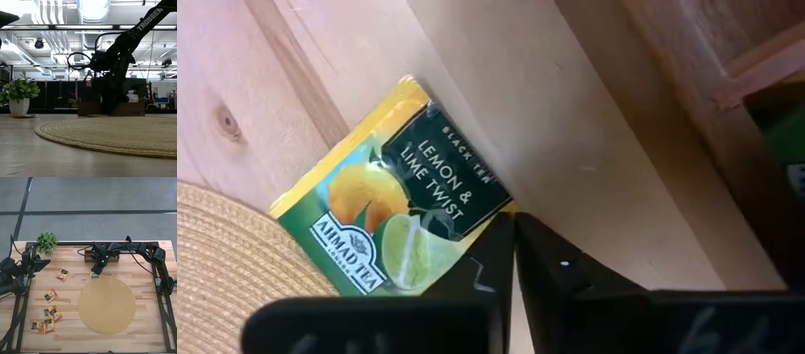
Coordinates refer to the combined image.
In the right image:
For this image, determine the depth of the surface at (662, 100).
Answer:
9.5 cm.
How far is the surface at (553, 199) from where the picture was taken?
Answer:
10.6 cm.
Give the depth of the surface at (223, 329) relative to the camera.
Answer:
14.4 cm.
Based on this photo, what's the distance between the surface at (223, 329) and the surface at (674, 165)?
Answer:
19.9 cm.
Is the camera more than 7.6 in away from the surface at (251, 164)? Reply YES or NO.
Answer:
NO.
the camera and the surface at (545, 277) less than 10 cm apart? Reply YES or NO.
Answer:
YES.
